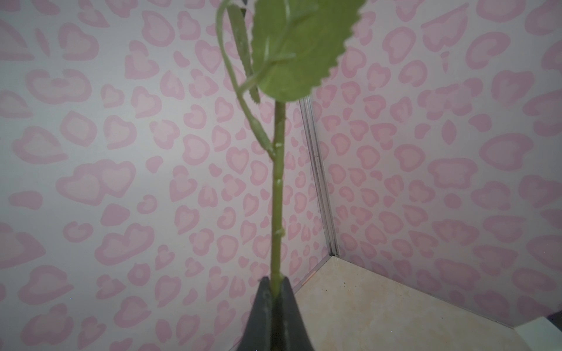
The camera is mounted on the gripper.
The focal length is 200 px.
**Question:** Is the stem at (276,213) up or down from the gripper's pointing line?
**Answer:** Up

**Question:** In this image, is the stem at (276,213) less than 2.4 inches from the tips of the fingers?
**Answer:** Yes

